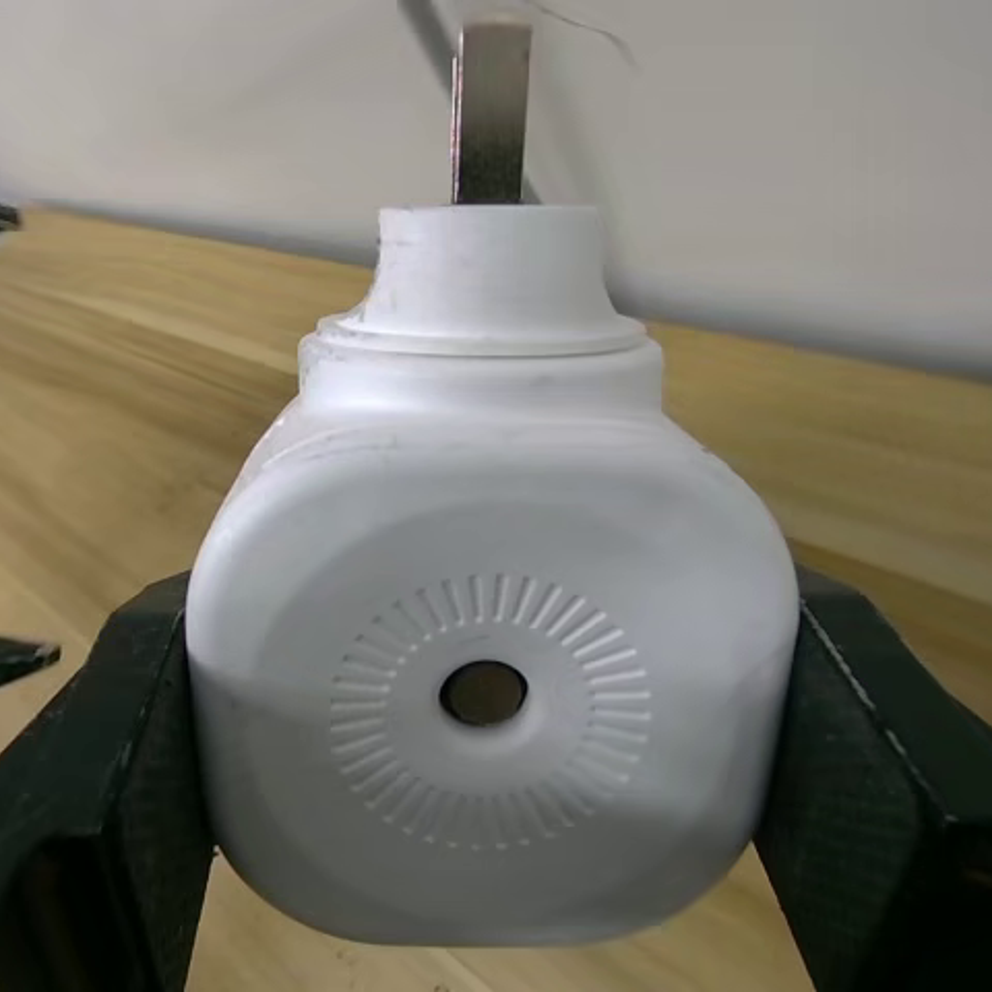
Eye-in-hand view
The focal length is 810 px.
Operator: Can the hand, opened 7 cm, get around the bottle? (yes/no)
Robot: Yes
